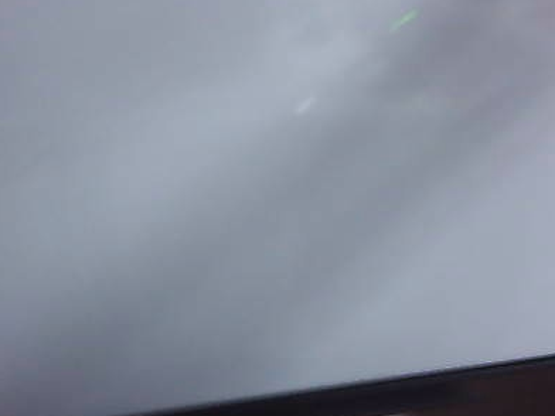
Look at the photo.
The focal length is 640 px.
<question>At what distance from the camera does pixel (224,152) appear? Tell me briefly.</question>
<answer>39.1 cm or so.</answer>
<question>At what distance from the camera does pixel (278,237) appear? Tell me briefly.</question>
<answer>43.7 cm or so.</answer>
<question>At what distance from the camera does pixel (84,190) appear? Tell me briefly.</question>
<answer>37.7 cm or so.</answer>
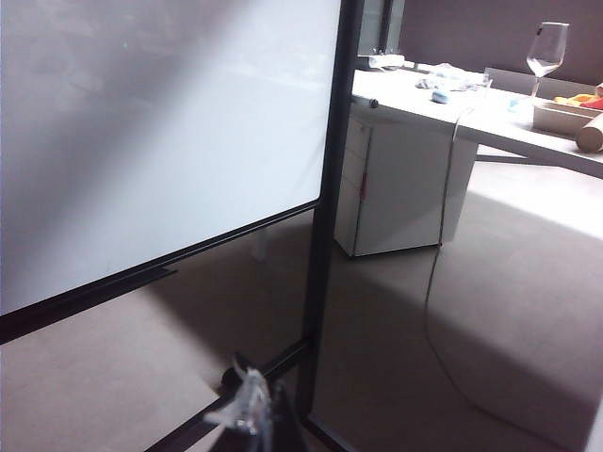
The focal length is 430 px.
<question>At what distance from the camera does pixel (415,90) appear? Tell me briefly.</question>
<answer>130.4 cm or so.</answer>
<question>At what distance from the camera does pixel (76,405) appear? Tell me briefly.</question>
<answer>111.8 cm or so.</answer>
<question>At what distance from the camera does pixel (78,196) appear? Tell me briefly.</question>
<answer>44.0 cm or so.</answer>
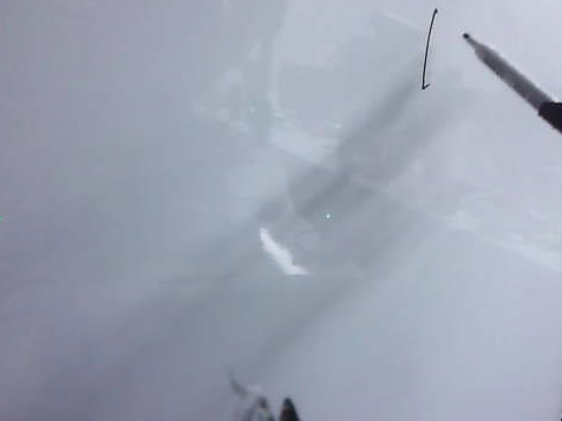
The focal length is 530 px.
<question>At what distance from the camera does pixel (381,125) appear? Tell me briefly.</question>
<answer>44.6 cm or so.</answer>
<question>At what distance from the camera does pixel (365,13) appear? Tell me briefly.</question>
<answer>40.3 cm or so.</answer>
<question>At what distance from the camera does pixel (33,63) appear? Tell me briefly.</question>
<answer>32.9 cm or so.</answer>
